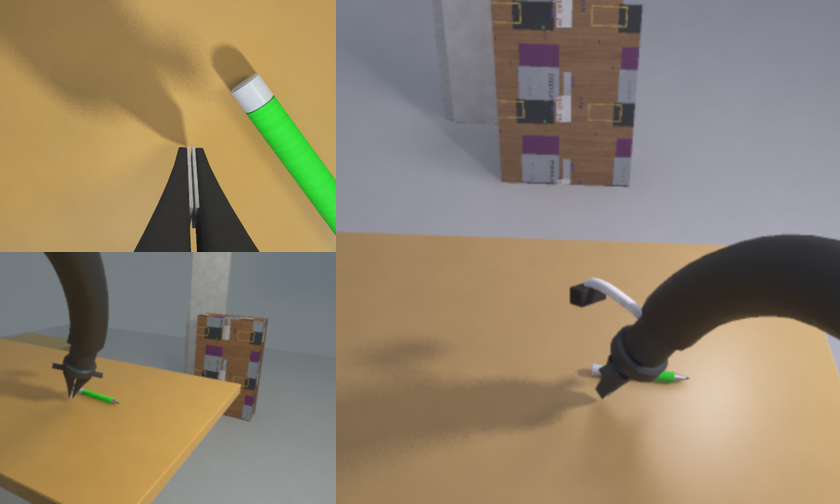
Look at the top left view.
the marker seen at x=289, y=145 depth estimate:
4.1 inches.
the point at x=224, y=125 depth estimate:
5.0 inches.
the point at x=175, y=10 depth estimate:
4.6 inches.
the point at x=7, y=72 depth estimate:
6.4 inches.
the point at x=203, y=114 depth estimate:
5.0 inches.
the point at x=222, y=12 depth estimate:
4.4 inches.
